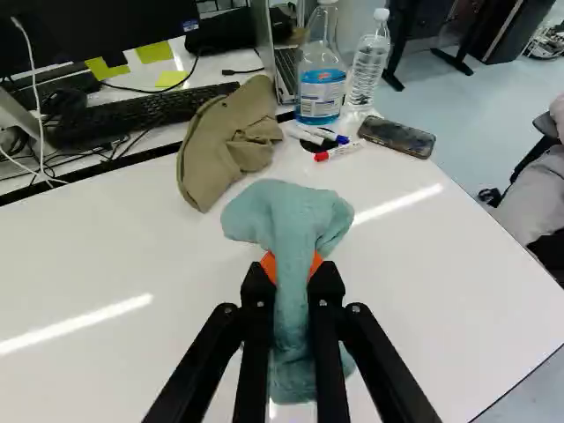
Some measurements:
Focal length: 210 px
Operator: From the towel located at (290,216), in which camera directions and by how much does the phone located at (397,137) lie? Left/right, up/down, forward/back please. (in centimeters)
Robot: right by 24.0 centimetres, then up by 18.3 centimetres, then forward by 33.7 centimetres
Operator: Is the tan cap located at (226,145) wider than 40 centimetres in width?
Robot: nope
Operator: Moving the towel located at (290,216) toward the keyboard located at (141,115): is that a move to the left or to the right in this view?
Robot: left
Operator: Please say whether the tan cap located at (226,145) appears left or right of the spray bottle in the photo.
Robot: left
